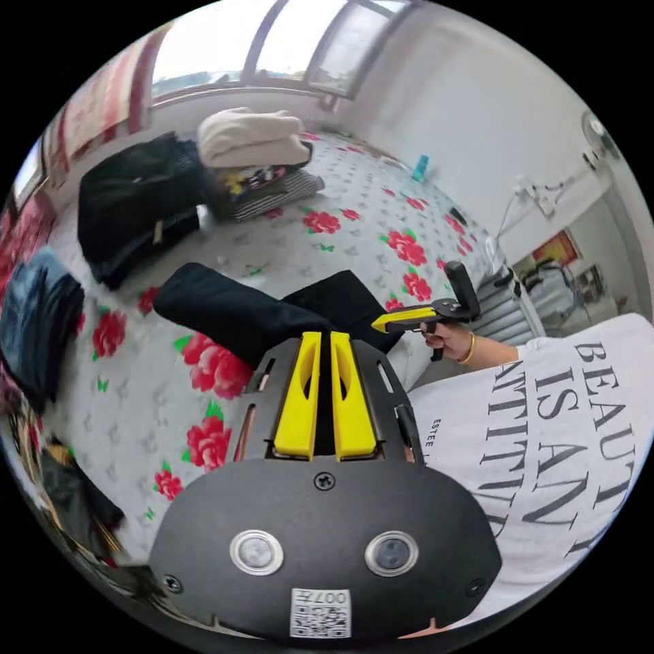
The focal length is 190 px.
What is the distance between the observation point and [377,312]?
468 mm
